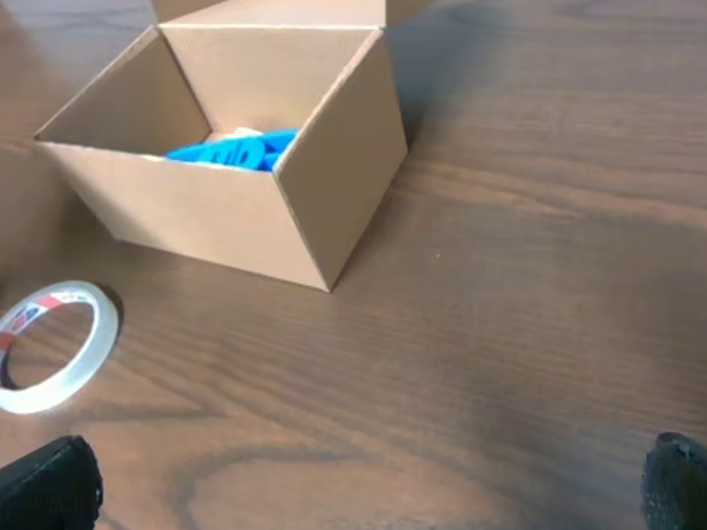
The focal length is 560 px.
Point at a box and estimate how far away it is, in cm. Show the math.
Pixel: (262, 55)
Edge pixels: (113, 61), (402, 132)
Size in pixels = sqrt((402 - 113)**2 + (132 - 61)**2) = 298 px
True size ~ 21.1 cm
Distance from the camera = focal length * true size / size in pixels = 560 * 21.1 / 298 = 39.7 cm
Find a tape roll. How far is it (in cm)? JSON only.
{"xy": [30, 400], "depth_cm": 34.3}
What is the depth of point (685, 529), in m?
0.09
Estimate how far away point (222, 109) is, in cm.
46.3
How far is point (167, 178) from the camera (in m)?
0.32
